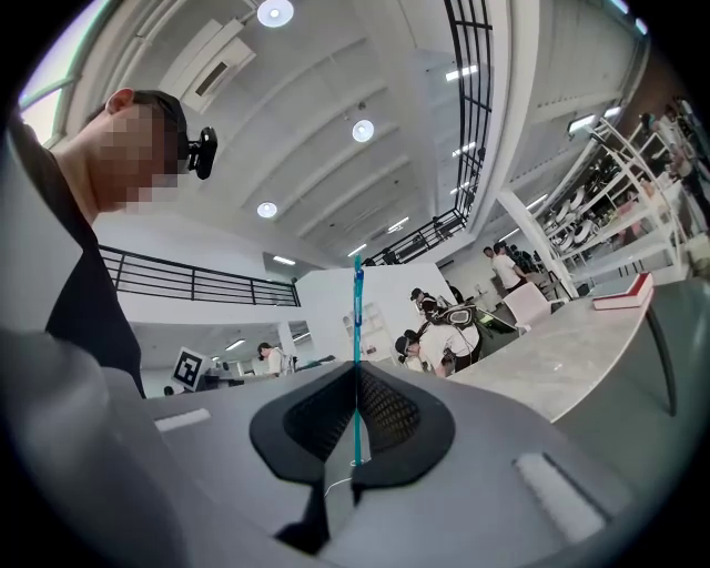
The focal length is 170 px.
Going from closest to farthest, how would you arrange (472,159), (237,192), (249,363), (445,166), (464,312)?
(464,312) → (472,159) → (237,192) → (445,166) → (249,363)

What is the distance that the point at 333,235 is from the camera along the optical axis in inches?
305.72

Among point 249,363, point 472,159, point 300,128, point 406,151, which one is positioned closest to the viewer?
point 472,159

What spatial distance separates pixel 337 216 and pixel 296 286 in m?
3.51

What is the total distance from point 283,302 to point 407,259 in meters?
4.48

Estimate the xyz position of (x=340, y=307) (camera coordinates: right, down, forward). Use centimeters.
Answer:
(-46.1, 75.5, 443.3)

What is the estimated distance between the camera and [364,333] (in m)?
4.00

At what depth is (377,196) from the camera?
6.66 m

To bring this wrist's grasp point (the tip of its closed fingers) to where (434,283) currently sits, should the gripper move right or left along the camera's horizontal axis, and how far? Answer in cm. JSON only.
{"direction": "right", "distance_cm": 175.7}

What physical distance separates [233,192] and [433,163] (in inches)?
254.19

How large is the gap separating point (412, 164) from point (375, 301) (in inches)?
220.38

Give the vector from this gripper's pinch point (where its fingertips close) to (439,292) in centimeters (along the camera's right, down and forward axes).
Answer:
(185.4, 22.8, 340.2)

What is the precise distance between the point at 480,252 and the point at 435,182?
3.08m

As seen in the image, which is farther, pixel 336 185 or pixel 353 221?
pixel 353 221

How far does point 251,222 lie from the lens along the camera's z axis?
507.9cm

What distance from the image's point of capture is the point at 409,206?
25.694ft

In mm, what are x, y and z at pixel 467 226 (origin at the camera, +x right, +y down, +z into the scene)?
(3317, -1592, 4375)

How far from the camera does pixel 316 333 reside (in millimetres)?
4643

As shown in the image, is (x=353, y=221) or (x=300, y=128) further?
(x=353, y=221)

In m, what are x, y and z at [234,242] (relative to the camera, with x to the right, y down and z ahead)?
(-3.684, -1.125, 4.313)

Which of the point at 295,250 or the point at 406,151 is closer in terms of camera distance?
the point at 406,151

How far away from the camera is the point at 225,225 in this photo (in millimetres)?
4196

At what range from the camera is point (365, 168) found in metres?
5.33

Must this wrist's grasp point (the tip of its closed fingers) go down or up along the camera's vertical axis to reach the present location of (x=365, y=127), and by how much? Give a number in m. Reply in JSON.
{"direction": "up", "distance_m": 3.484}

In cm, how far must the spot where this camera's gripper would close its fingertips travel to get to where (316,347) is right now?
499.9

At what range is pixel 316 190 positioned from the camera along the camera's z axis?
17.868ft

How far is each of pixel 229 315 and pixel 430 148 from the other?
704.6cm
